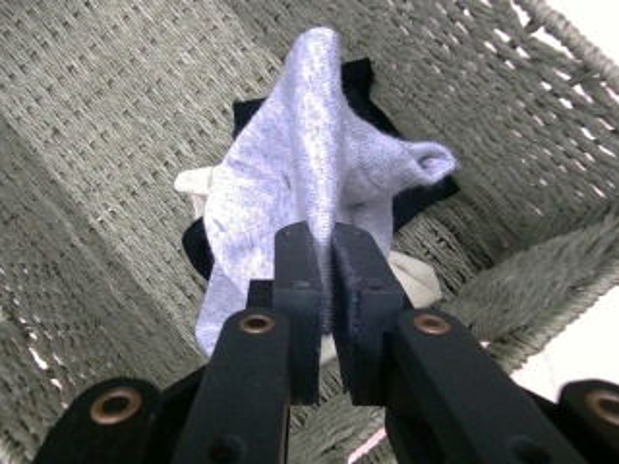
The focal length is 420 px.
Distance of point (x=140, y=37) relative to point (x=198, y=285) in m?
0.177 m
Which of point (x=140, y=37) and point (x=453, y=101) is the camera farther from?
Point (x=140, y=37)
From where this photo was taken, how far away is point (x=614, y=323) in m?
0.261 m
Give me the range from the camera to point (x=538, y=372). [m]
0.260 m
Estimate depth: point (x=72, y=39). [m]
0.285 m
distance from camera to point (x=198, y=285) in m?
0.265 m
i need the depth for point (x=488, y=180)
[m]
0.264 m
